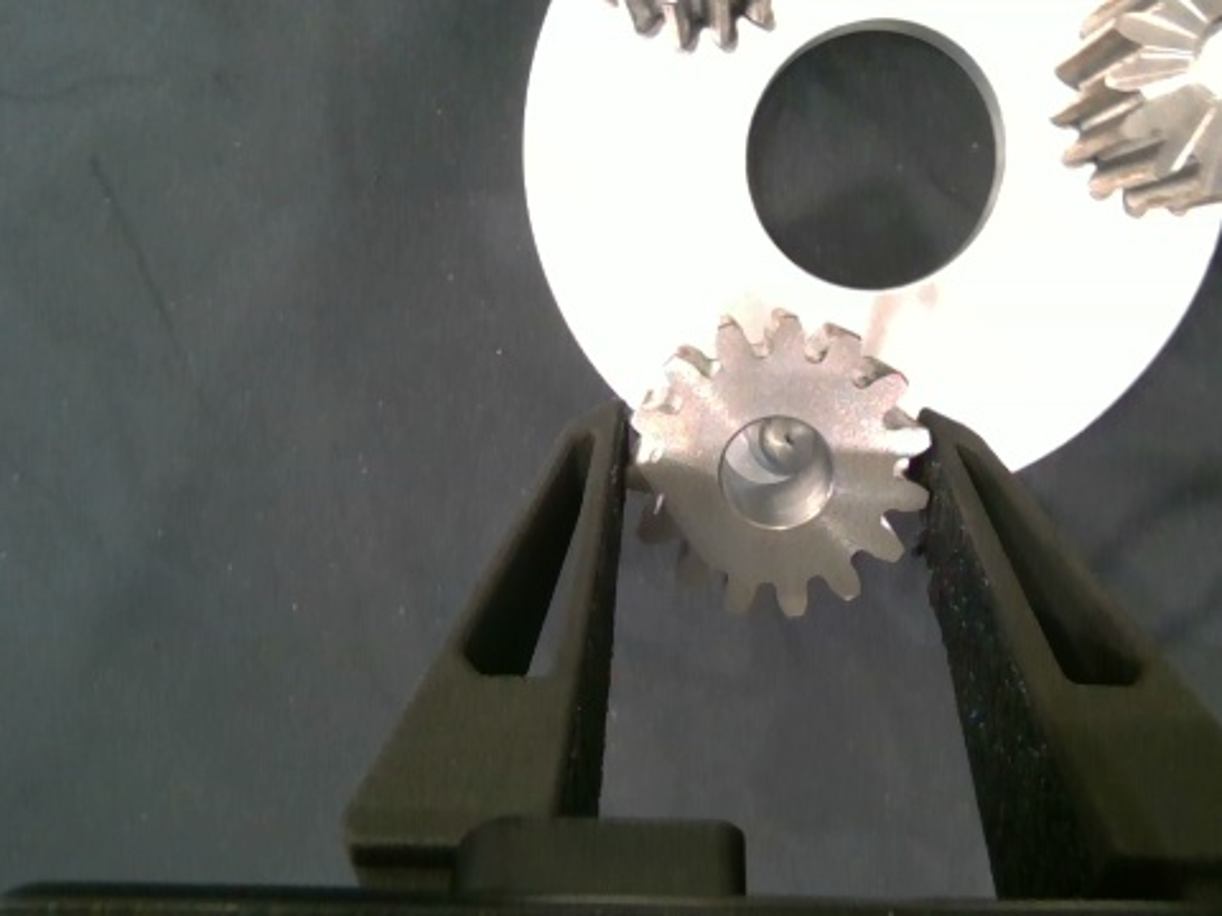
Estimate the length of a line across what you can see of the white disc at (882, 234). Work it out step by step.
Actual size ≈ 13.7 cm
Edge pixels: (535, 234), (1218, 234)
Size in pixels = 1218 - 535 = 683 px
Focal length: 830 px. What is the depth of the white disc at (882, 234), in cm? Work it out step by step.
Depth = focal length × actual size / size in pixels = 830 × 13.7 / 683 = 16.6 cm
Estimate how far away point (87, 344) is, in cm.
17.8
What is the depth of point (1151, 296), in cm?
16.6
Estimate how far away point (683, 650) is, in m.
0.190
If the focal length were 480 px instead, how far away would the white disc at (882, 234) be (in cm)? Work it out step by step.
Depth = focal length × actual size / size in pixels = 480 × 13.7 / 683 = 9.6 cm
